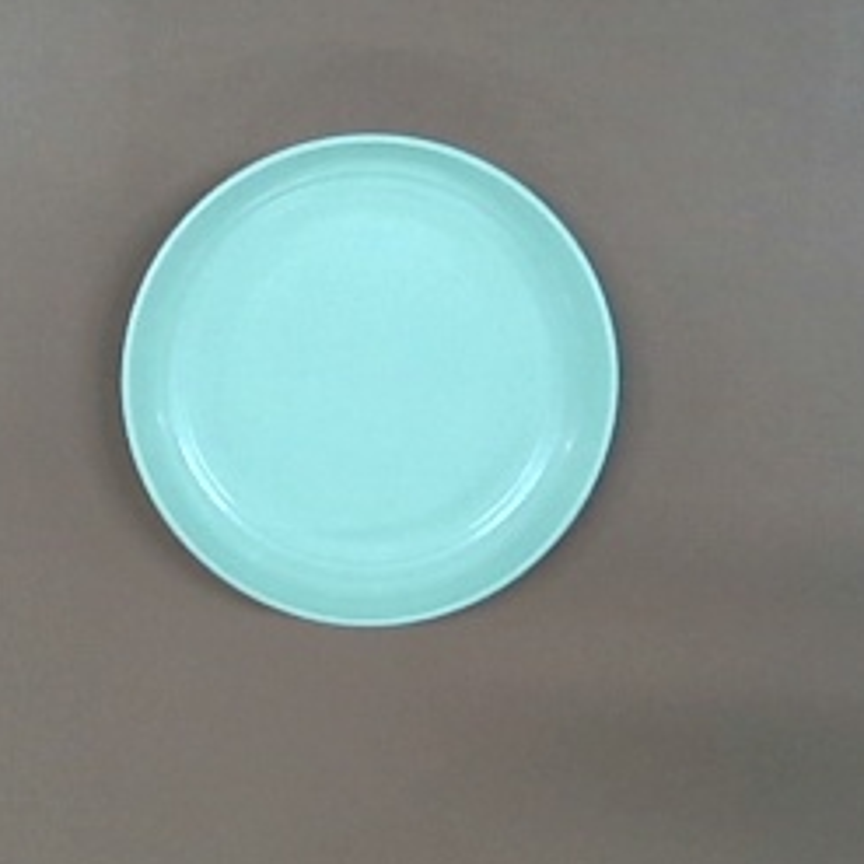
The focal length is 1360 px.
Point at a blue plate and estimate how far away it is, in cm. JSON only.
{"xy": [372, 334], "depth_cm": 55.5}
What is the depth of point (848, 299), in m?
0.556
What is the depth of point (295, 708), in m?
0.589
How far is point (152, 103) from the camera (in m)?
0.547
